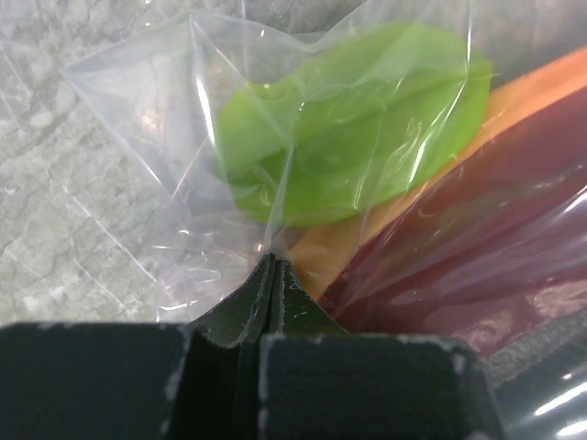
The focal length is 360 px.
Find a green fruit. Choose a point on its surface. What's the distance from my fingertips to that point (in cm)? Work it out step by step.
Where the fingertips would meet: pixel (277, 265), depth ≈ 14.9 cm
Green fruit: pixel (321, 144), depth ≈ 15.3 cm
Ahead = object depth - fingertip depth = 15.3 - 14.9 = 0.4 cm
Right of the fingertips ≈ 1.8 cm
Down from the fingertips ≈ -5.1 cm
Straight-line distance = √(ahead² + right² + down²) = √(0.4² + 1.8² + (-5.1)²) = 5.4 cm
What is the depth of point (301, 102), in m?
0.148
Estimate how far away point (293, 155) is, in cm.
15.5
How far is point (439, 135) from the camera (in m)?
0.152
